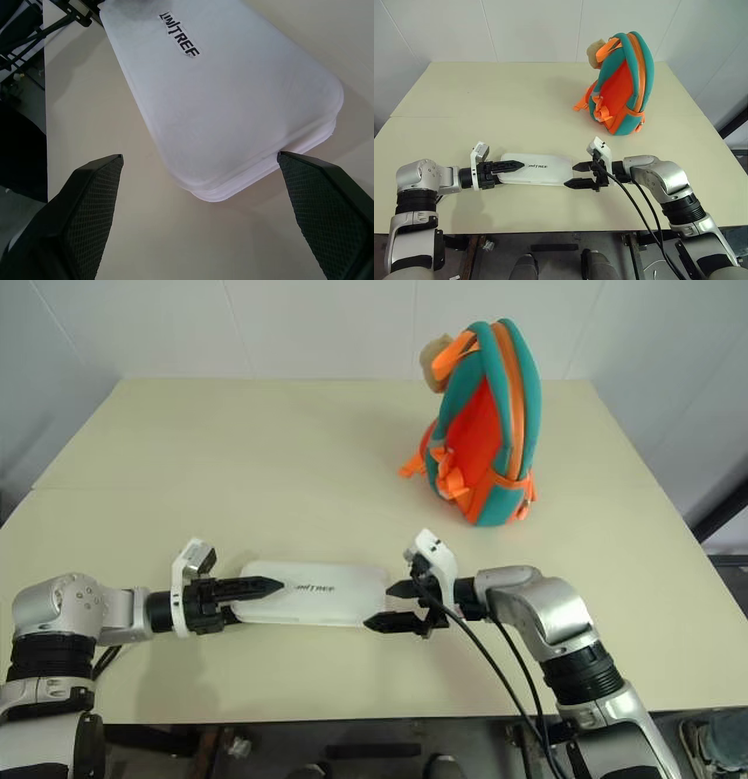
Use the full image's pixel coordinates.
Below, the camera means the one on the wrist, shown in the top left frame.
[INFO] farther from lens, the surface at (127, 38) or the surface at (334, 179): the surface at (127, 38)
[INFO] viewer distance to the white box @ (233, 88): 11.0 centimeters
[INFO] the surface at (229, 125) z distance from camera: 10.1 centimeters
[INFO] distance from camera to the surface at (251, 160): 9.3 centimeters
